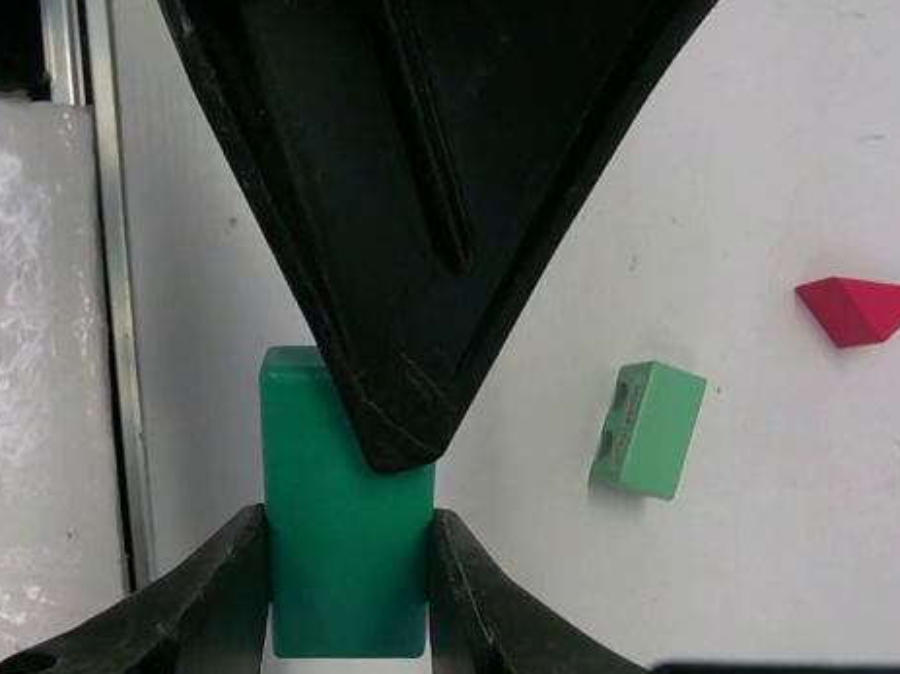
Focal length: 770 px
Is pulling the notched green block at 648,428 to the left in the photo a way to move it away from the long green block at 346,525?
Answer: no
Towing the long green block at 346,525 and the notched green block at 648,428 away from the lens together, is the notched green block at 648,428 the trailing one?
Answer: no
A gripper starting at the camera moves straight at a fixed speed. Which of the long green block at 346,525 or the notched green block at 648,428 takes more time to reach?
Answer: the notched green block
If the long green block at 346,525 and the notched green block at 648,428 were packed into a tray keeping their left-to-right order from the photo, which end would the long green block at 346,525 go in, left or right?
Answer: left
